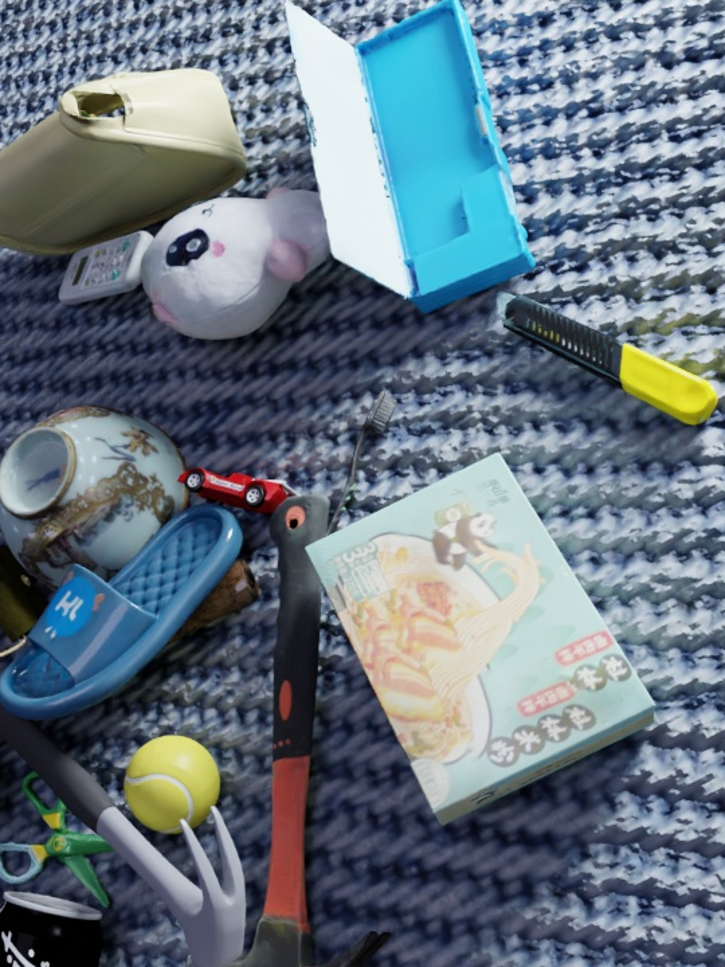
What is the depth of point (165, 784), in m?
0.809
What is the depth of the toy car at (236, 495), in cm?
90.9
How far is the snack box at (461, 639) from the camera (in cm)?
76.7
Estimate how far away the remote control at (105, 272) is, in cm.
103.2
